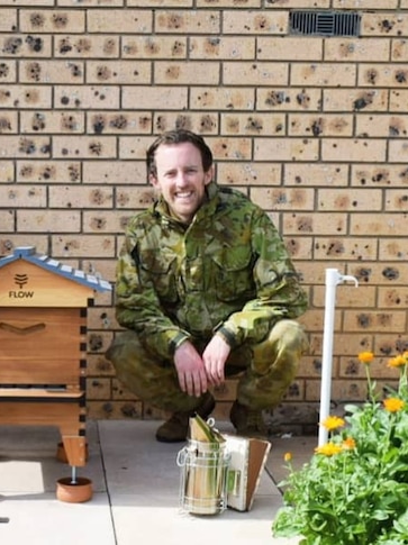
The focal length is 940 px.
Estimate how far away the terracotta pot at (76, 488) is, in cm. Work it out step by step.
Edge pixels: (55, 490), (93, 490)
True size ≈ 15.4 cm
Size in the image = 93 − 55 = 38 px
Distance = focal length × true size ÷ size in the image = 940 × 15.4 ÷ 38 = 380.9 cm
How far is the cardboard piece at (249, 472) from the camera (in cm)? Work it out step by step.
Edge pixels: (247, 437), (236, 511)
True size ≈ 29.5 cm
Size in the image = √((247 − 236)² + (511 − 437)²) = 75 px
Distance = focal length × true size ÷ size in the image = 940 × 29.5 ÷ 75 = 369.7 cm
